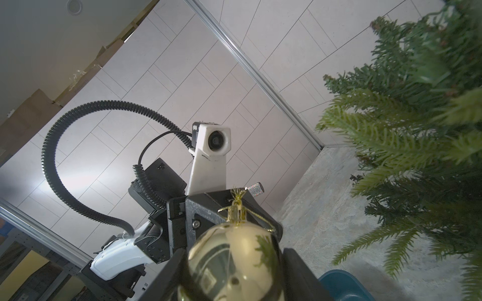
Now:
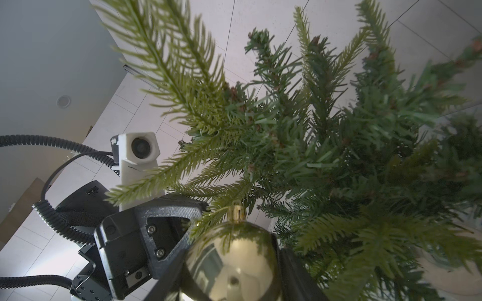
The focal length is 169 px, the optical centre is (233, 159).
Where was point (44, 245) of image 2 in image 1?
[61, 159]
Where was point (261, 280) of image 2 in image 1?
moved
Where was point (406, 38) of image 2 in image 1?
out of view
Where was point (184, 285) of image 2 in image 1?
on the gripper
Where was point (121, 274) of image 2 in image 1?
moved
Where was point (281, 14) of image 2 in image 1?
out of view
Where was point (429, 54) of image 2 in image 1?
out of view
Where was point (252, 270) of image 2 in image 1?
moved
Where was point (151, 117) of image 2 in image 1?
[189, 52]
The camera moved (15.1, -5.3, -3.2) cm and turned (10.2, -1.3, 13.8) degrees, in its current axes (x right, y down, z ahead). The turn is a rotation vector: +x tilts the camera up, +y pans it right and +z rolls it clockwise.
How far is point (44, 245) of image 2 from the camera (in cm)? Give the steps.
Same point in image 1: (61, 159)
Lens distortion: small, but non-square pixels can throw off triangulation
Depth ≈ 71.3 cm
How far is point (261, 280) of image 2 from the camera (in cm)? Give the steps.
Same point in image 1: it moved, so can't triangulate
Depth ≈ 7.0 cm
